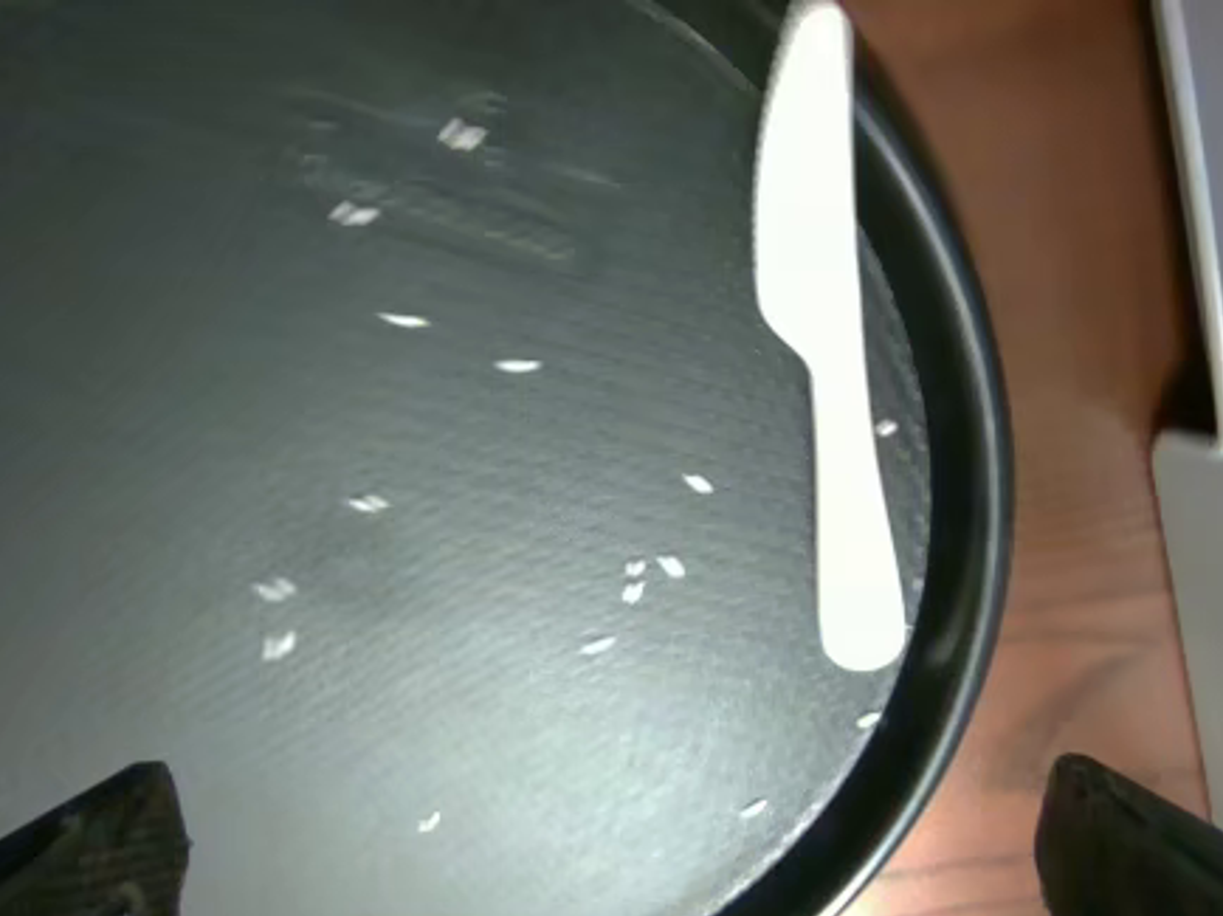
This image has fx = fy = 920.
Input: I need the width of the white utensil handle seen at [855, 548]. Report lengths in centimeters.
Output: 1.9 cm
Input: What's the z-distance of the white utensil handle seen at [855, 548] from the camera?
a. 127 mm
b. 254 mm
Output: b
